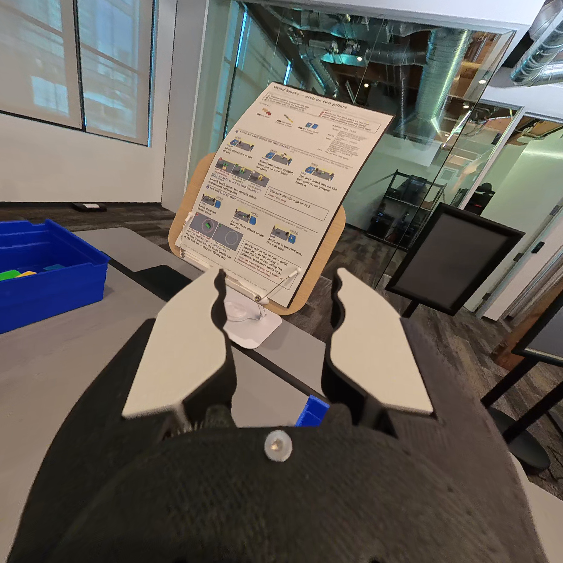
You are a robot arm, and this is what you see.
closest to lens, the grey bench at (x=61, y=350) or point (x=501, y=185) = The grey bench at (x=61, y=350).
measured depth of point (x=546, y=541) = 36 cm.
measured depth of point (x=2, y=443) = 27 cm.
depth at point (x=447, y=200) = 351 cm.
point (x=306, y=98) depth (from camera) = 50 cm.
camera-to-point (x=147, y=373) distance = 7 cm.
